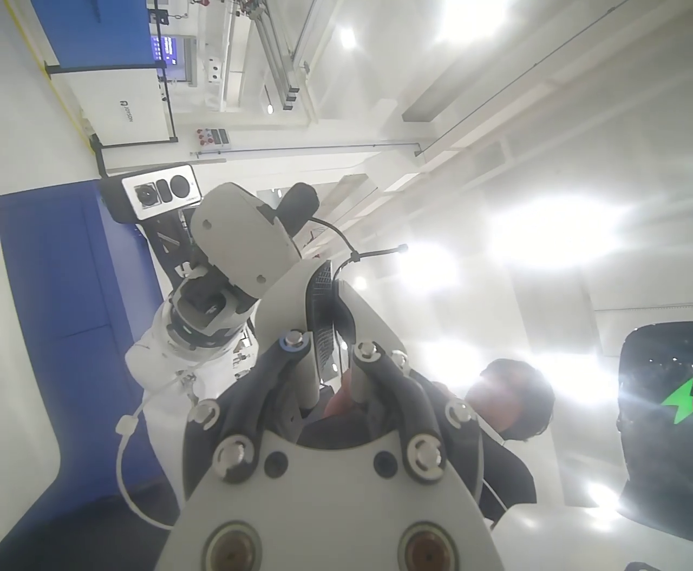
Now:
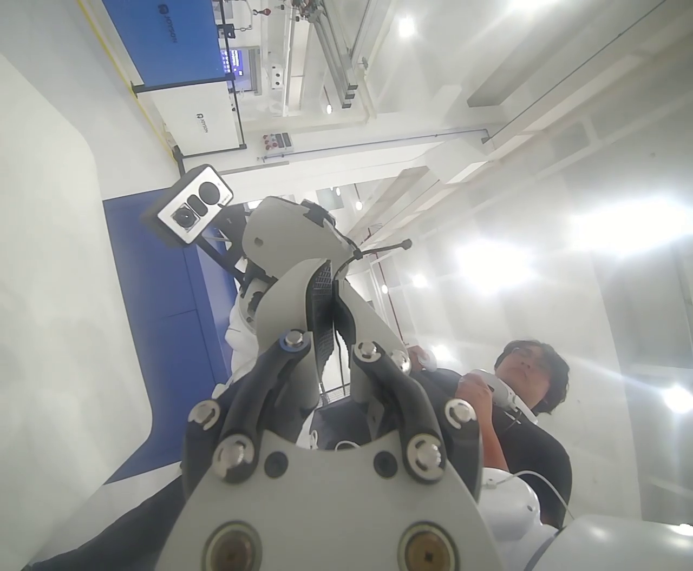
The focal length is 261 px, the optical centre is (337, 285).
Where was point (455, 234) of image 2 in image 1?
[392, 239]
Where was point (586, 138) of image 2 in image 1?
[503, 156]
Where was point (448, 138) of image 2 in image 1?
[385, 149]
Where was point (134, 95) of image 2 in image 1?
[47, 76]
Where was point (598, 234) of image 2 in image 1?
[511, 241]
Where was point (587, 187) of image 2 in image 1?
[502, 200]
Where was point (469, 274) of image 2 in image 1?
[405, 276]
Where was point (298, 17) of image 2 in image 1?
[238, 12]
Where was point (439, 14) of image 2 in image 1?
[378, 29]
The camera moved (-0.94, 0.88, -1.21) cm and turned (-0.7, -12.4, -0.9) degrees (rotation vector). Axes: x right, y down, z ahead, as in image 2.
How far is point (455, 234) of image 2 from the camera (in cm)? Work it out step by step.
In image 1: (392, 239)
Lens distortion: small
Corrected for the turn = (392, 239) rotated by (0.7, 12.4, 0.9) degrees = (456, 234)
Shift in x = 456 - 455 = 1 px, too small to triangulate
Estimated depth ≈ 715.7 cm
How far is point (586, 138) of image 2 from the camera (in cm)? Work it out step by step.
In image 1: (503, 156)
Lens distortion: too large to triangulate
Estimated depth ≈ 469.0 cm
